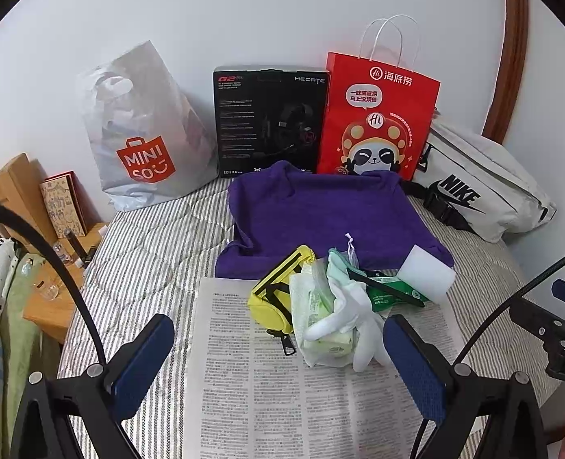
Q: Can you tell me whether the yellow pouch @ (277, 292) or the black headset box @ (271, 121) is closer to the camera?
A: the yellow pouch
Q: Say how far the white Nike waist bag @ (483, 186) is from the purple towel @ (316, 215). (Unit: centimeters)
A: 37.3 cm
Q: From this vantage point, how far off is the wet-wipe pack @ (335, 346), in centimeters?
A: 24.0 cm
Q: Which is farther out, the white Nike waist bag @ (483, 186) or the point at (227, 361)?
A: the white Nike waist bag @ (483, 186)
Q: what is distance of the white sponge block @ (428, 274) to the camera
(Unit: centimeters)
A: 30.9 cm
Q: depth of the purple towel @ (316, 215)
(Unit: centimeters)
A: 44.9 cm
Q: So is the Miniso plastic bag @ (141, 133) further from the camera than 20 cm, would you say? (yes/no)
A: yes
Q: Tell me if the white glove @ (359, 320) is farther away than the red paper bag @ (377, 117). (yes/no)
A: no
